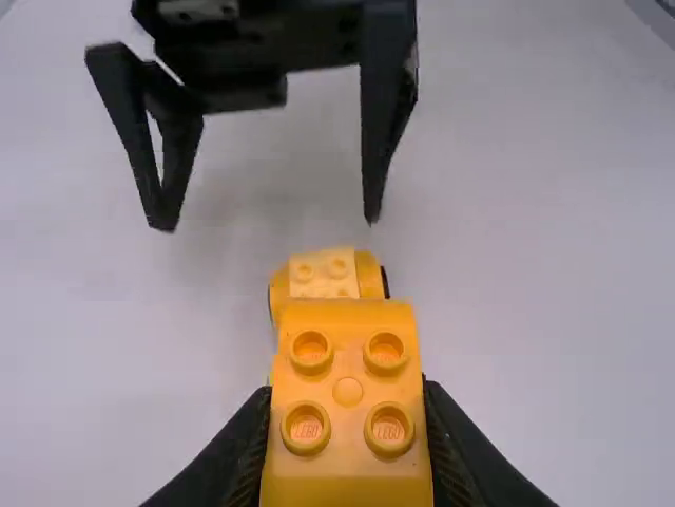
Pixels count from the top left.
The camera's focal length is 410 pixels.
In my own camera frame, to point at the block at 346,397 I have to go up.
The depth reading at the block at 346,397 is 8.3 centimeters.
